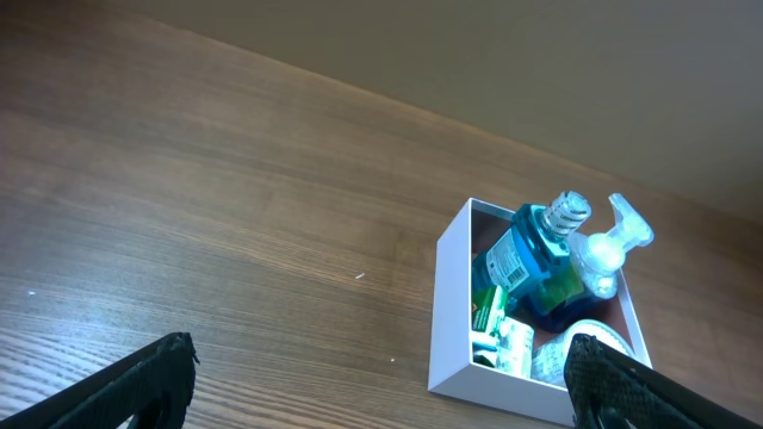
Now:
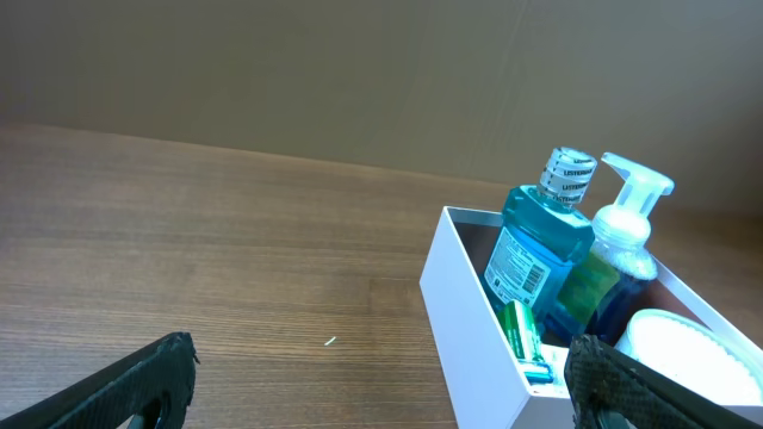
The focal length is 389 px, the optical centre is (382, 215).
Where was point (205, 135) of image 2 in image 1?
[288, 54]
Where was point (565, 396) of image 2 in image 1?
[493, 369]
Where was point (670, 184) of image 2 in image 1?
[650, 236]
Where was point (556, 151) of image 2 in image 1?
[562, 196]
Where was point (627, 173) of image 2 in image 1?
[621, 218]
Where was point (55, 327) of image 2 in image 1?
[183, 227]
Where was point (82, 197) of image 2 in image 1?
[192, 110]
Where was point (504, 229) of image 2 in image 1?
[510, 229]
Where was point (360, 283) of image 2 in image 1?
[392, 232]
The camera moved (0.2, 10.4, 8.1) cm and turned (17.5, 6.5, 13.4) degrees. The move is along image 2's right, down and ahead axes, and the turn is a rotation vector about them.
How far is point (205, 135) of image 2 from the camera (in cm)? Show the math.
In image 1: (288, 54)
Lens distortion: small
With the camera's turn undone = (288, 54) rotated by (-17.5, -6.5, -13.4) degrees = (227, 207)
Parallax in y = 207 - 135 = 72 px
Pixels from centre = 207 - 215 = -8 px
Depth = (focal length * move down - pixels from centre * move ahead) / parallax = (389 * 10.4 - (-8) * 8.1) / 72 = (4045.6 - (-64.8)) / 72 = 4110.4 / 72 = 57.1 cm
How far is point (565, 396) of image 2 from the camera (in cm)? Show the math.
In image 1: (493, 369)
Lens distortion: small
With the camera's turn undone = (493, 369) rotated by (-17.5, -6.5, -13.4) degrees = (514, 489)
Parallax in y = 489 - 396 = 93 px
Pixels from centre = 489 - 215 = 274 px
Depth = (focal length * move down - pixels from centre * move ahead) / parallax = (389 * 10.4 - 274 * 8.1) / 93 = (4045.6 - 2219.4) / 93 = 1826.2 / 93 = 19.6 cm
